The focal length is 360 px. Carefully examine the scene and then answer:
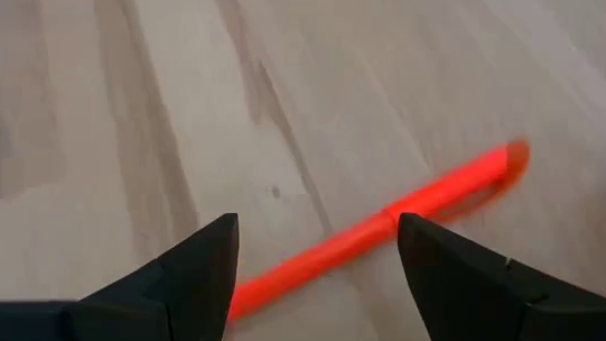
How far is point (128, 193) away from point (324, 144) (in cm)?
8.1

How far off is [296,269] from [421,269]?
0.048 meters

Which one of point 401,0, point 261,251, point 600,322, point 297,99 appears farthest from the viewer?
point 401,0

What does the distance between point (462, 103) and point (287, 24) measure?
0.088 metres

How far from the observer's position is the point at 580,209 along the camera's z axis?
0.146m

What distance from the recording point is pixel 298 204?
0.142 metres

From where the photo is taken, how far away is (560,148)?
6.09 inches

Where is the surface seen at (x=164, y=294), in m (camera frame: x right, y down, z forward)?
(-0.023, 0.021, 0.060)

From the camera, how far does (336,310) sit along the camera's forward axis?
0.424 feet

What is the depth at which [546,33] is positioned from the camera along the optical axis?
0.175 metres

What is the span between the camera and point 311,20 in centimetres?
17.3

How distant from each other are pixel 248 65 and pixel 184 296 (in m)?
0.122

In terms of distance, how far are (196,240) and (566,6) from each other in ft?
0.675

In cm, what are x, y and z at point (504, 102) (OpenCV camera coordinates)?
(8.7, -3.0, 16.1)

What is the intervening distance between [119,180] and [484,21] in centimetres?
18.1

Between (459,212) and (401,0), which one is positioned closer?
(459,212)

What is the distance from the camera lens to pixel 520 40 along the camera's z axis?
0.569 feet

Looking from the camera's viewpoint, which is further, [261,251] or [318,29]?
[318,29]

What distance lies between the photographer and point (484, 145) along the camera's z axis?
0.504 ft

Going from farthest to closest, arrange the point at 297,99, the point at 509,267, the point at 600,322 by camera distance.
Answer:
the point at 297,99
the point at 509,267
the point at 600,322

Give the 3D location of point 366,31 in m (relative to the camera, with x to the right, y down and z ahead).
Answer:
(0.030, -0.065, 0.172)

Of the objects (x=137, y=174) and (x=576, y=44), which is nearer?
(x=137, y=174)

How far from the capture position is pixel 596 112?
0.529ft
